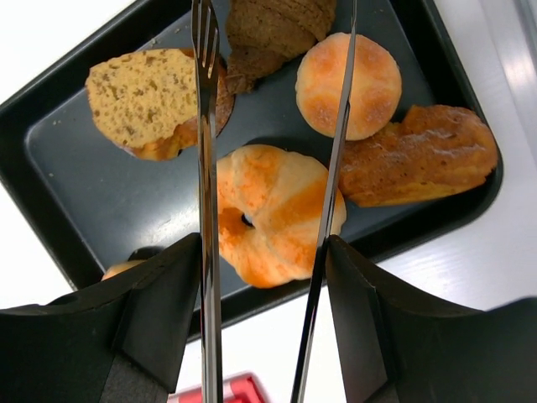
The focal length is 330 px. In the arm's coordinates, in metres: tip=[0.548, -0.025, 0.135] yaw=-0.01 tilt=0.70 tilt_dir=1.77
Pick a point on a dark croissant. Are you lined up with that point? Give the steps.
Dark croissant: at (277, 28)
Spot straight below the gripper: (284, 210)
Offset right in the picture ≈ -0.006 m
Offset up in the picture ≈ 0.110 m
Picture right, in the arm's axes = (cos(yaw), sin(yaw)) = (cos(-0.01), sin(-0.01)) = (1.000, -0.010)
Picture up, in the arm's axes = (-sin(yaw), cos(yaw)) = (0.010, 1.000)
Move = offset right * picture right + offset up * picture up = -0.006 * (1.000, -0.010) + 0.110 * (0.010, 1.000) = (-0.005, 0.110) m
Goal = tip + move = (0.548, -0.025) + (-0.005, 0.110) = (0.543, 0.085) m
Length of the move = sqrt((-0.005)^2 + 0.110^2) = 0.110 m
Lined up (within 0.02 m)? 0.110 >= 0.02, so no
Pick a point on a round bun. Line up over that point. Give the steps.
Round bun: at (374, 87)
Spot straight below the gripper: (284, 210)
Offset right in the picture ≈ 0.053 m
Offset up in the picture ≈ 0.076 m
Picture right, in the arm's axes = (cos(yaw), sin(yaw)) = (cos(-0.01), sin(-0.01)) = (1.000, -0.010)
Picture up, in the arm's axes = (-sin(yaw), cos(yaw)) = (0.010, 1.000)
Move = offset right * picture right + offset up * picture up = 0.053 * (1.000, -0.010) + 0.076 * (0.010, 1.000) = (0.054, 0.075) m
Goal = tip + move = (0.548, -0.025) + (0.054, 0.075) = (0.602, 0.050) m
Length of the move = sqrt(0.054^2 + 0.075^2) = 0.092 m
Lined up already (within 0.02 m)? 0.092 >= 0.02, so no
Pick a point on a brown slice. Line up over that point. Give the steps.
Brown slice: at (143, 101)
Spot straight below the gripper: (284, 210)
Offset right in the picture ≈ -0.108 m
Offset up in the picture ≈ 0.071 m
Picture right, in the arm's axes = (cos(yaw), sin(yaw)) = (cos(-0.01), sin(-0.01)) = (1.000, -0.010)
Picture up, in the arm's axes = (-sin(yaw), cos(yaw)) = (0.010, 1.000)
Move = offset right * picture right + offset up * picture up = -0.108 * (1.000, -0.010) + 0.071 * (0.010, 1.000) = (-0.107, 0.072) m
Goal = tip + move = (0.548, -0.025) + (-0.107, 0.072) = (0.441, 0.047) m
Length of the move = sqrt((-0.107)^2 + 0.072^2) = 0.129 m
Lined up already (within 0.02 m)? 0.129 >= 0.02, so no
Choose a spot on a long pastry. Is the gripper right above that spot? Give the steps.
Long pastry: at (419, 163)
Spot straight below the gripper: (284, 210)
Offset right in the picture ≈ 0.081 m
Offset up in the picture ≈ 0.031 m
Picture right, in the arm's axes = (cos(yaw), sin(yaw)) = (cos(-0.01), sin(-0.01)) = (1.000, -0.010)
Picture up, in the arm's axes = (-sin(yaw), cos(yaw)) = (0.010, 1.000)
Move = offset right * picture right + offset up * picture up = 0.081 * (1.000, -0.010) + 0.031 * (0.010, 1.000) = (0.081, 0.030) m
Goal = tip + move = (0.548, -0.025) + (0.081, 0.030) = (0.629, 0.005) m
Length of the move = sqrt(0.081^2 + 0.030^2) = 0.086 m
Lined up (within 0.02 m)? 0.086 >= 0.02, so no
